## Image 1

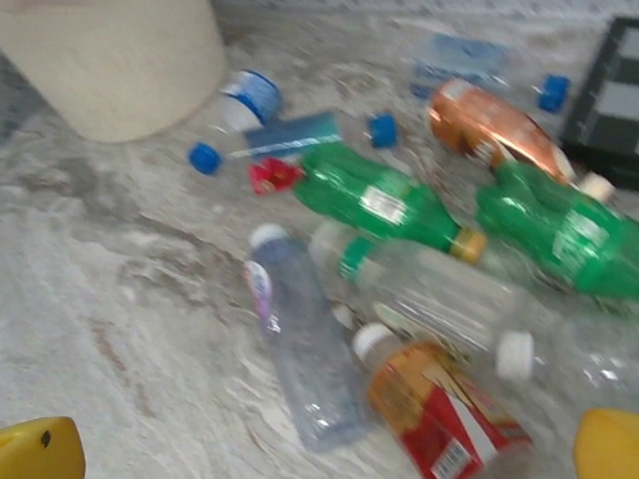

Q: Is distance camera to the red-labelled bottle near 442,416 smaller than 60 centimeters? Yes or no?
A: yes
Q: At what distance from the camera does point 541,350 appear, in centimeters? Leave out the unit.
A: 30.7
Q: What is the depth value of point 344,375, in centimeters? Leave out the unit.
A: 32.5
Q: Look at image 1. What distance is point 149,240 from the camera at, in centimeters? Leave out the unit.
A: 49.5
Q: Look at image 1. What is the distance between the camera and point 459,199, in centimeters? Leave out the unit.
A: 44.4
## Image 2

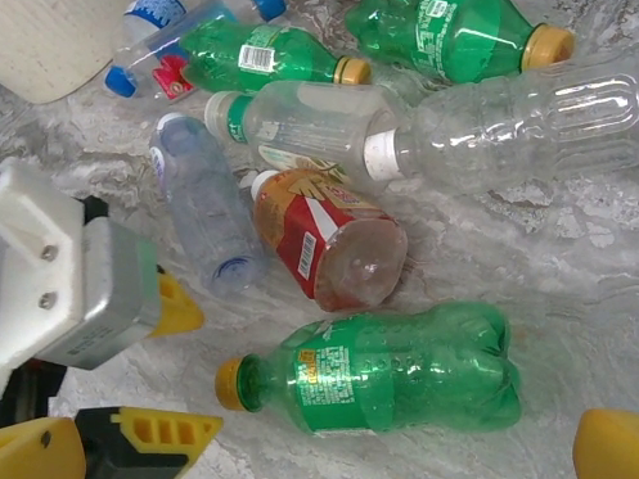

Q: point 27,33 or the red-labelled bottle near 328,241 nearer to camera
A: red-labelled bottle near 328,241
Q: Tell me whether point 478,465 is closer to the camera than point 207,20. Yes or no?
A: yes
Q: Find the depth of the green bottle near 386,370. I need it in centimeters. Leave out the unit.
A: 22.8
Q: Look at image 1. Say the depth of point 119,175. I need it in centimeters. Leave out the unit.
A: 56.5
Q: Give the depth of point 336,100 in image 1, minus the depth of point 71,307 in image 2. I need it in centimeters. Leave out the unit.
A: 40.6
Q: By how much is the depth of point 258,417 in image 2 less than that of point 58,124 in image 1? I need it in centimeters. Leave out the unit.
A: 34.5
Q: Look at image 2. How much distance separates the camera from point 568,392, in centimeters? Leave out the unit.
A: 24.2
